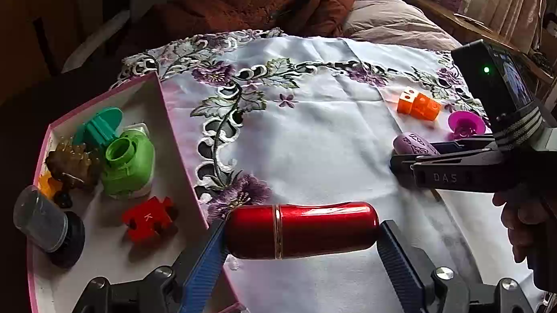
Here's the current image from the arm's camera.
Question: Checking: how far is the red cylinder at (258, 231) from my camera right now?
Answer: Roughly 4.1 inches from the viewpoint.

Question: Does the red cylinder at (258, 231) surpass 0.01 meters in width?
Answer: Yes.

